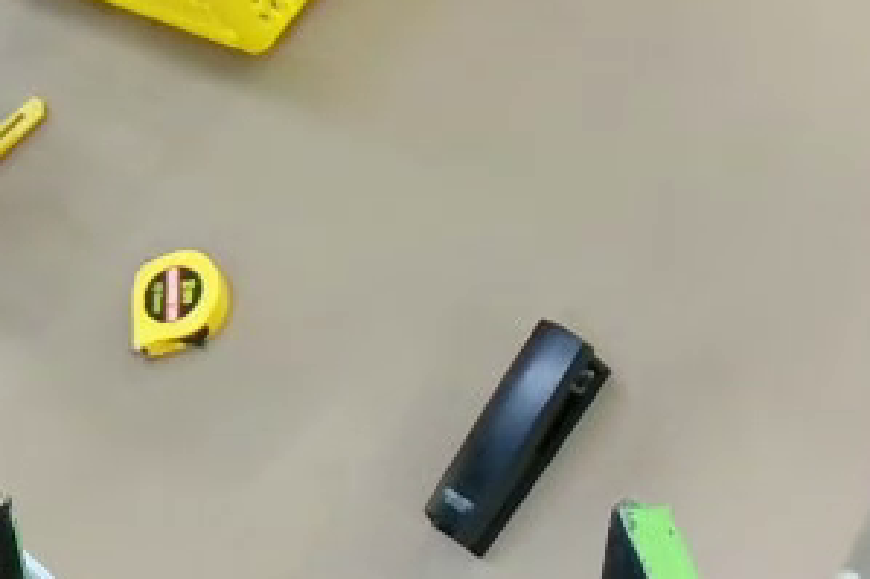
Input: Along the viewing direction, how far away is the stapler at pixel (516, 434)? (Unit: centimeters)
Output: About 48.8 centimeters.
Input: Length of the stapler at pixel (516, 434) (longest side)? (Unit: centimeters)
Output: Roughly 11.4 centimeters at its longest.
